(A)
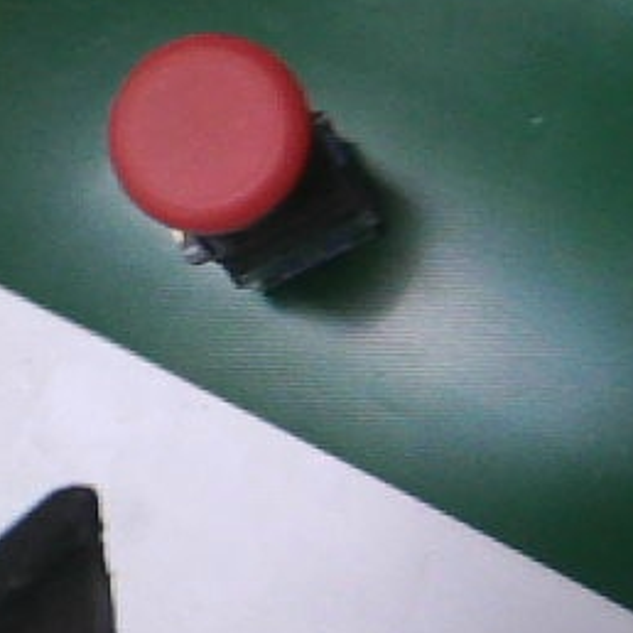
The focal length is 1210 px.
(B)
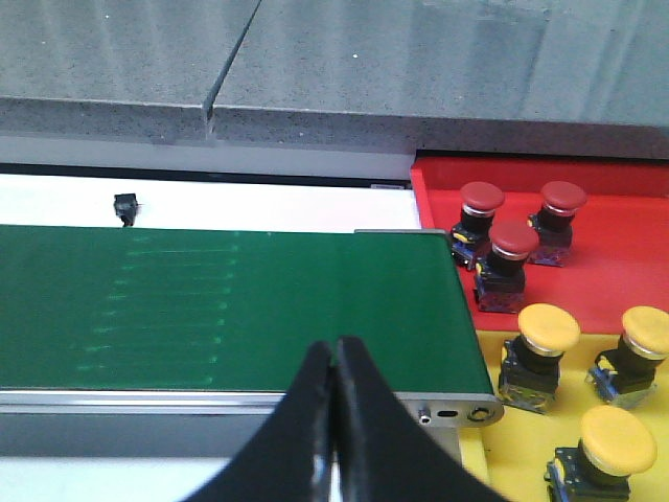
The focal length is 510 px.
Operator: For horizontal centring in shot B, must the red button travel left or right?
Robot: left
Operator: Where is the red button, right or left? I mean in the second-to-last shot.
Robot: left
